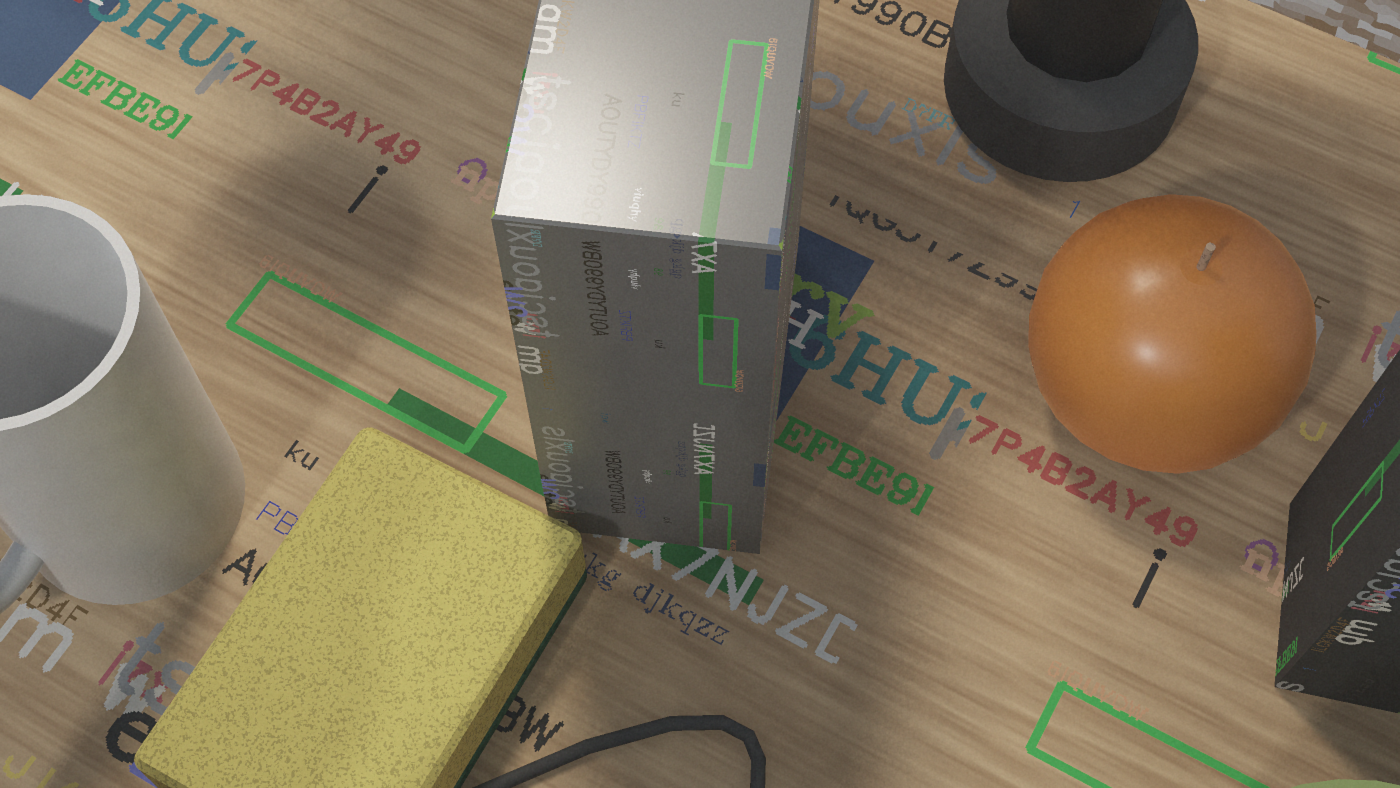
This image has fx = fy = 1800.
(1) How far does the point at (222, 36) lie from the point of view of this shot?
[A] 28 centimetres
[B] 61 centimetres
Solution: B
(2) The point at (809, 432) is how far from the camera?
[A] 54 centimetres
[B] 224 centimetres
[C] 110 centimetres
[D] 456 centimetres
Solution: A
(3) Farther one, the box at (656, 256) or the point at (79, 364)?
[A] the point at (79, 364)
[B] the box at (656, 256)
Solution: A
